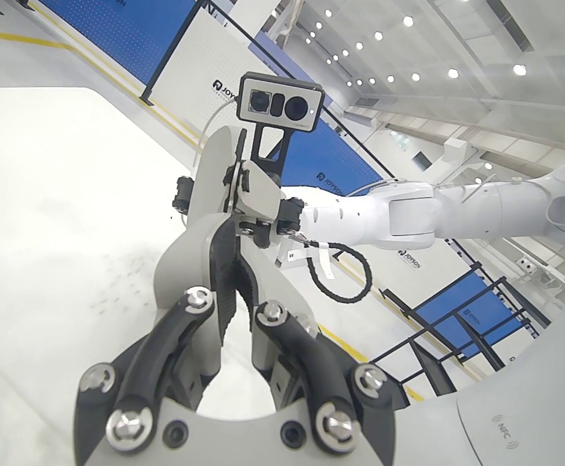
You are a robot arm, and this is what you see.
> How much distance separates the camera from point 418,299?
Somewhere near 426.5 cm.
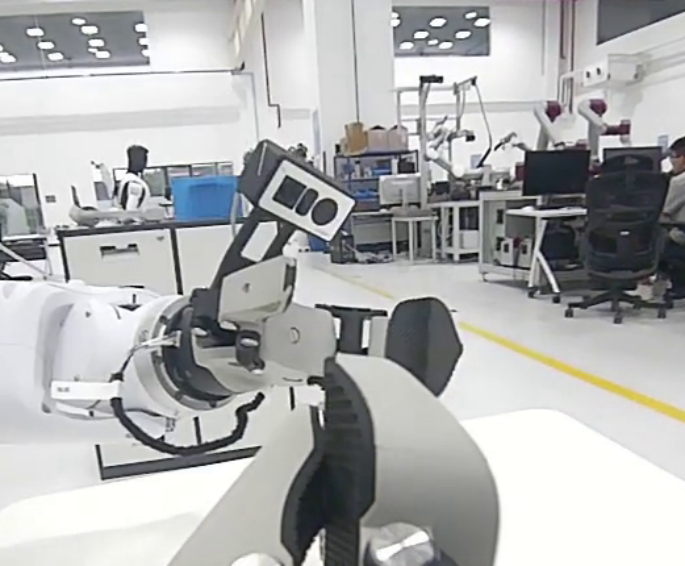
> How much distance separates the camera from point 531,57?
Somewhere near 719.8 cm.
